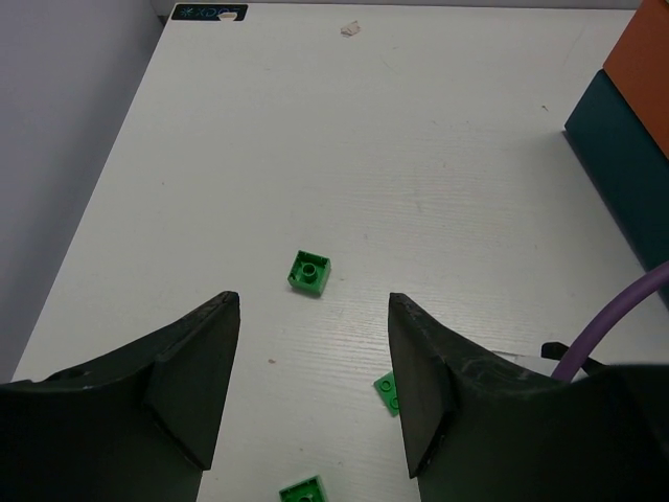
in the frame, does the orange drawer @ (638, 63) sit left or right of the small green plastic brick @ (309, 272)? right
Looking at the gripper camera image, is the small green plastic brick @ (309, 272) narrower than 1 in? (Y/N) N.
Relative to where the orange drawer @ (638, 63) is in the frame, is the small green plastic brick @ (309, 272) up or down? down
